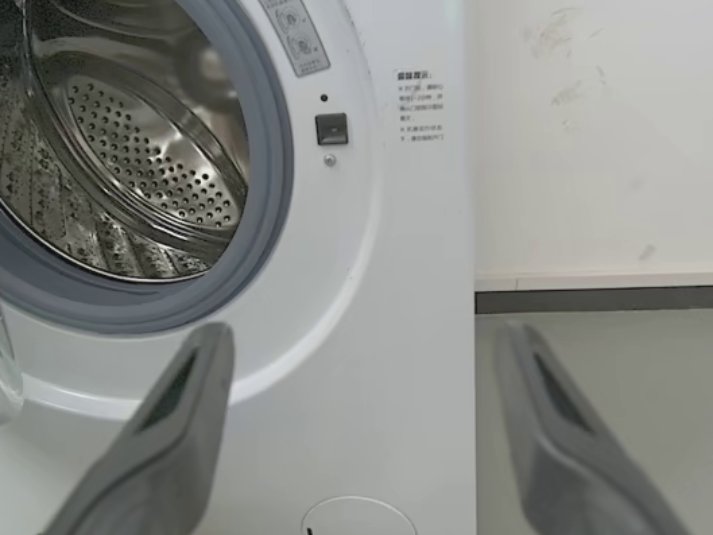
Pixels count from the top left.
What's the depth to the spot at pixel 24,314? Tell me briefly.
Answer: 0.586 m from the camera.
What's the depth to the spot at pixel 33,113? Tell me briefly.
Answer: 0.874 m from the camera.
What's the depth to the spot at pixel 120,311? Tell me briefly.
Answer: 0.575 m from the camera.
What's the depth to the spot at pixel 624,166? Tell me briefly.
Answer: 1.038 m from the camera.
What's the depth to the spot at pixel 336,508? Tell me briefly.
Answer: 0.621 m from the camera.
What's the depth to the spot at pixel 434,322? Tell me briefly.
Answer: 0.516 m from the camera.
